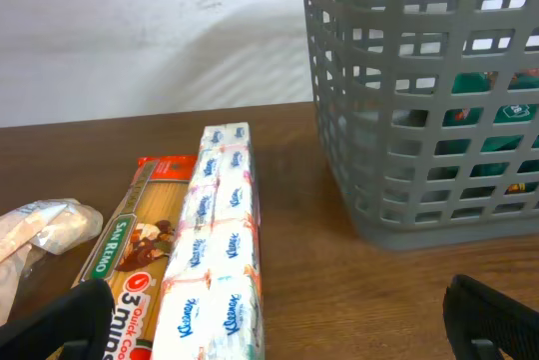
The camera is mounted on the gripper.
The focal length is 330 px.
If a vertical line swept across the image from right to left, which would it hit last: the pale pouch at pixel (18, 240) or the pasta packet at pixel (132, 261)?

the pale pouch

On a slide of this picture viewed from its reverse side, which way from the tissue packs at pixel (218, 249) is the pale pouch at pixel (18, 240), left or right?

right

Would someone who claims the pasta packet at pixel (132, 261) lies right of the image centre be mistaken?

yes

